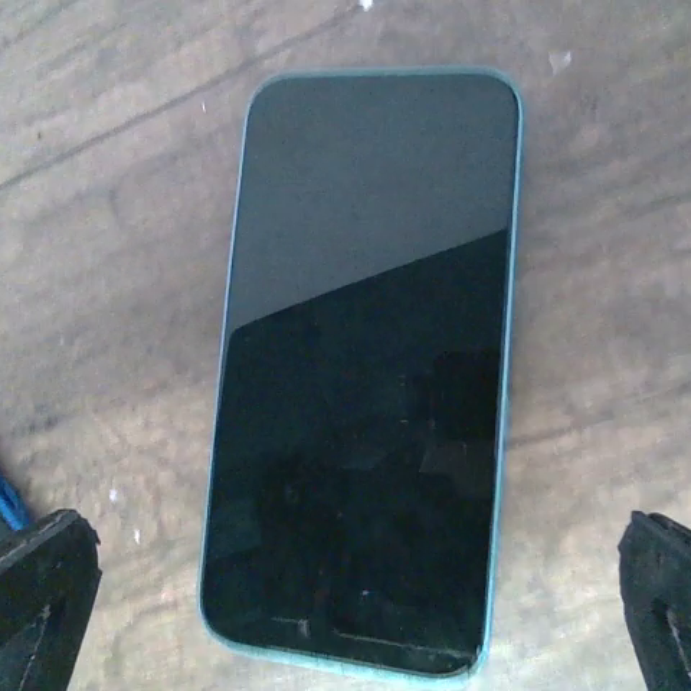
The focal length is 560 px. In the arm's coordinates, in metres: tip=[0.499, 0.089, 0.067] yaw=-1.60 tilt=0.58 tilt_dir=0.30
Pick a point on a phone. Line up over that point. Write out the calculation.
Phone: pixel (356, 490)
Going straight down, the gripper lands at: (391, 507)
Offset right in the picture ≈ -0.008 m
Offset up in the picture ≈ 0.004 m
Picture right, in the arm's axes = (cos(yaw), sin(yaw)) = (cos(-1.60), sin(-1.60)) = (-0.029, -1.000)
Picture up, in the arm's axes = (-sin(yaw), cos(yaw)) = (1.000, -0.029)
Move = offset right · picture right + offset up · picture up = -0.008 · (-0.029, -1.000) + 0.004 · (1.000, -0.029) = (0.004, 0.008) m
Target = tip + move = (0.499, 0.089) + (0.004, 0.008) = (0.503, 0.097) m
Distance to move = √(0.004² + 0.008²) = 0.009 m
Lined up already (within 0.02 m)? 0.009 < 0.02, so yes
